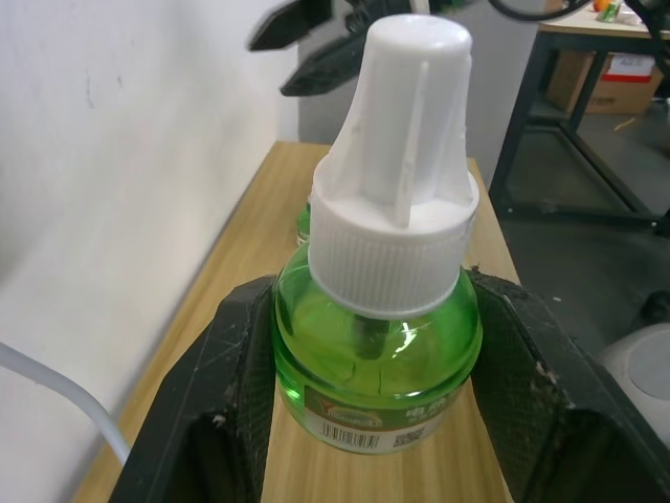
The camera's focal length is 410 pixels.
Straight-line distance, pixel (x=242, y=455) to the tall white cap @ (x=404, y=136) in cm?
5.2
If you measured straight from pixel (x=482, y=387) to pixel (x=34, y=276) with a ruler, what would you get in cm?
20.3
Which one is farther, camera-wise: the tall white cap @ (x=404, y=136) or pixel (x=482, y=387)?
pixel (x=482, y=387)
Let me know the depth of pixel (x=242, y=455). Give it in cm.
6.2
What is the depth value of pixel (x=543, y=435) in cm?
6.1
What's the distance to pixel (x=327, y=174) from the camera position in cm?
6.6
